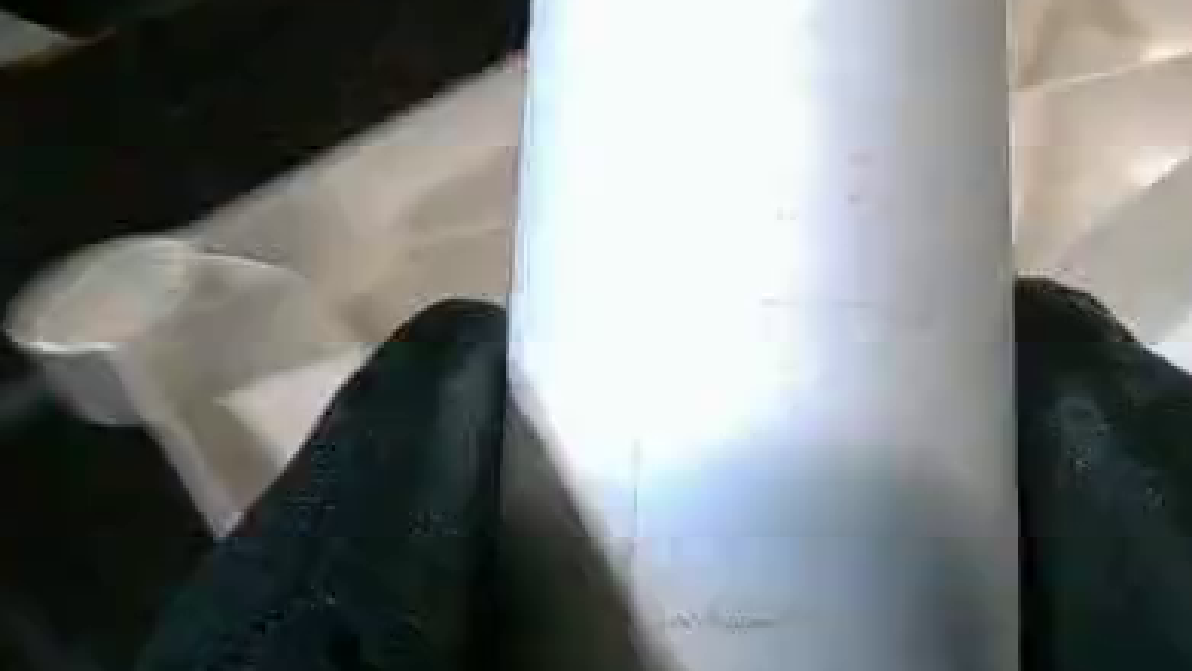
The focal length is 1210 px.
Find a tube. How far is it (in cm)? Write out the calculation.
Position in the image: (766, 187)
Edges: (516, 244), (1007, 244)
Apparent span = 1007 − 516 = 491 px
True span ≈ 3.7 cm
Distance from the camera = focal length × true span ÷ apparent span = 1210 × 3.7 ÷ 491 = 9.1 cm
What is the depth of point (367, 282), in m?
0.37
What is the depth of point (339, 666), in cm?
6.4
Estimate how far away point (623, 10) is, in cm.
9.2
